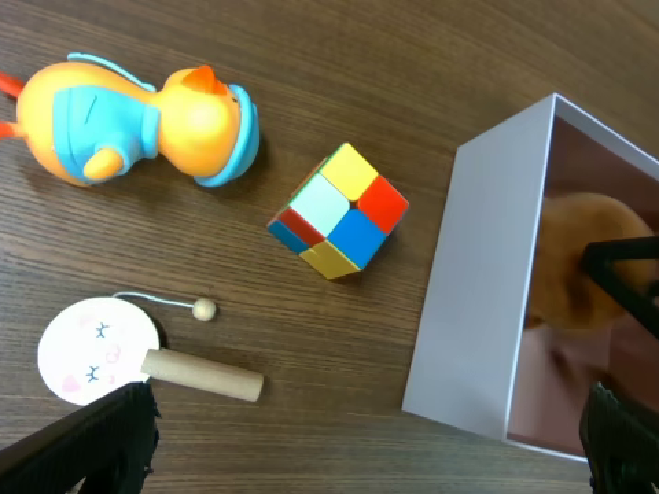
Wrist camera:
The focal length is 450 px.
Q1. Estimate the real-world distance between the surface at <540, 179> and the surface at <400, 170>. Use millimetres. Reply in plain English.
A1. roughly 102 mm

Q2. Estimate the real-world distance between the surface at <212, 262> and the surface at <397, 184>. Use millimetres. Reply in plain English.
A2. roughly 134 mm

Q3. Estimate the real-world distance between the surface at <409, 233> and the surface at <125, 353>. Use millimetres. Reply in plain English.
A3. roughly 182 mm

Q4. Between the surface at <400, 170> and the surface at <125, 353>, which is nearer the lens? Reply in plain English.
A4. The surface at <125, 353> is the nearer one.

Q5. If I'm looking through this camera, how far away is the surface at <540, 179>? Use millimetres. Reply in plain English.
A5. About 231 mm from the camera.

